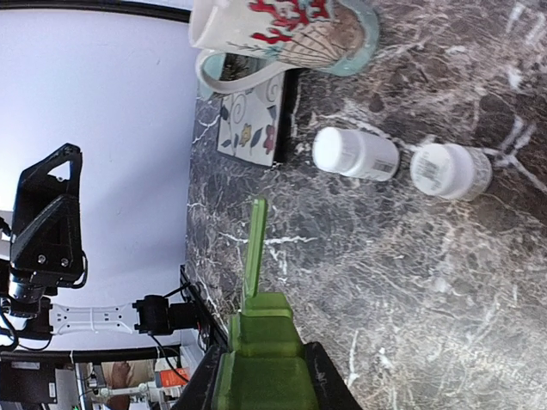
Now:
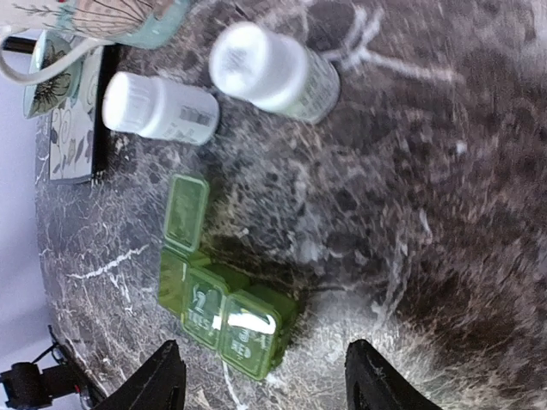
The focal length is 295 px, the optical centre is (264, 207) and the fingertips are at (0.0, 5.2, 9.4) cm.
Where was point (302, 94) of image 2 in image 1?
[464, 194]
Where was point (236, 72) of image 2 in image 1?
[429, 179]
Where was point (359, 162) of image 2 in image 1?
[488, 239]
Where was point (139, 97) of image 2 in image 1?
[348, 154]
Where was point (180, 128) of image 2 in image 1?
[370, 174]
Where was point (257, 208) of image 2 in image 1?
[413, 244]
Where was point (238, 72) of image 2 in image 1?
[430, 180]
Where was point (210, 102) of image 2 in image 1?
[393, 153]
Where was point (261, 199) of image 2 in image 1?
[417, 239]
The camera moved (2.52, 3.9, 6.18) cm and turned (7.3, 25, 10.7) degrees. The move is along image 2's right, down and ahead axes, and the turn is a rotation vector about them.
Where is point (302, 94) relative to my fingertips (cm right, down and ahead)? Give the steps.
Match in image 1: (464, 194)
Lens distortion: noticeable, but triangulation still works here
Without the rotation = (464, 194) rotated by (-7.3, -25, -10.7) degrees = (310, 211)
Disparity in y = 211 − 94 = 117 px
Pixels from centre = 211 − 207 = 4 px
Depth = (focal length × move down − pixels from centre × move ahead) / disparity = (295 × 3.9 − 4 × 6.18) / 117 = (1150.5 − 24.72) / 117 = 1125.78 / 117 = 9.6 cm
Right of the camera ≈ 1.3 cm
Down from the camera ≈ -3.9 cm
Offset = (right, down, depth) − fingertips = (1.3, -3.9, 9.6) − (0.0, 5.2, 9.4) = (1.3, -9.1, 0.2) cm
If I closed now, would that point be between the fingertips? no
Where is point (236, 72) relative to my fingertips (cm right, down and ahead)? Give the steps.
Match in image 1: (429, 179)
Lens distortion: noticeable, but triangulation still works here
Without the rotation = (429, 179) rotated by (-7.3, -25, -10.7) degrees = (282, 203)
Disparity in y = 203 − 72 = 131 px
Pixels from centre = 203 − 207 = -4 px
Depth = (focal length × move down − pixels from centre × move ahead) / disparity = (295 × 3.9 − (-4) × 6.18) / 131 = (1150.5 − (-24.72)) / 131 = 1175.22 / 131 = 9.0 cm
Right of the camera ≈ -0.9 cm
Down from the camera ≈ -4.4 cm
Offset = (right, down, depth) − fingertips = (-0.9, -4.4, 9.0) − (0.0, 5.2, 9.4) = (-0.9, -9.6, -0.4) cm
If I closed now, would that point be between the fingertips? no
